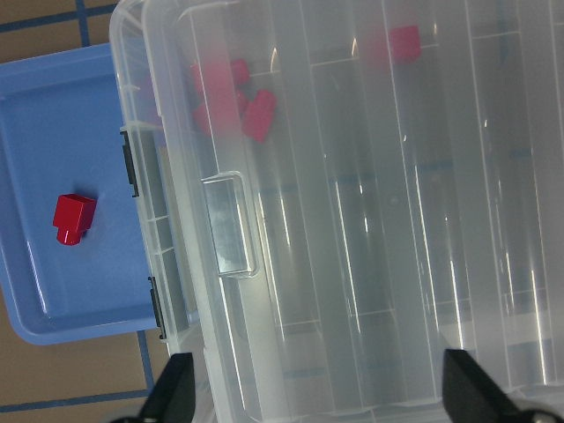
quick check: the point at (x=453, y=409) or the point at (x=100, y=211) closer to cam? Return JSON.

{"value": "point at (x=453, y=409)"}

